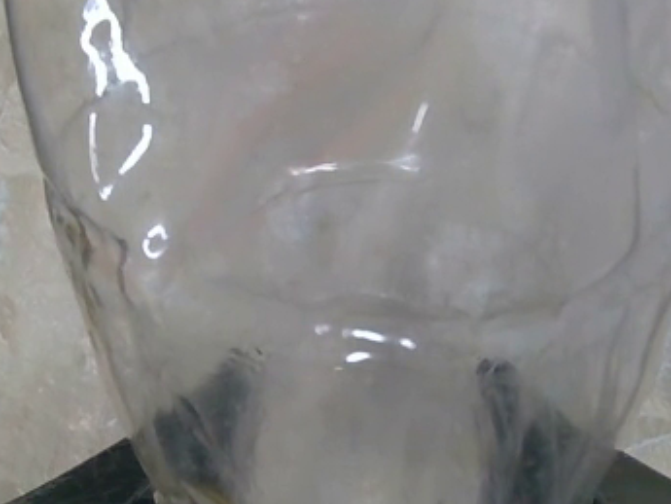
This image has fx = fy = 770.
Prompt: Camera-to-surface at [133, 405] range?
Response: That's 0.241m.

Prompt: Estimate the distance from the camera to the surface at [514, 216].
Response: Its depth is about 0.229m.

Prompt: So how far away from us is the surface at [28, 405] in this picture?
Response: Roughly 0.247m.

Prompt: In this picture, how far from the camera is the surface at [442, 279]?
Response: It's roughly 0.230m from the lens.

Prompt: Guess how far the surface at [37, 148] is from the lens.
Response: It's roughly 0.241m from the lens.

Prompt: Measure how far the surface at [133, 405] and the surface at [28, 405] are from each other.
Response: I get 0.036m.

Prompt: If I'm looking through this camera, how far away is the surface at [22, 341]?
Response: The depth is 0.247m.

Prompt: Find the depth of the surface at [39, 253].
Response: I'd say 0.245m.

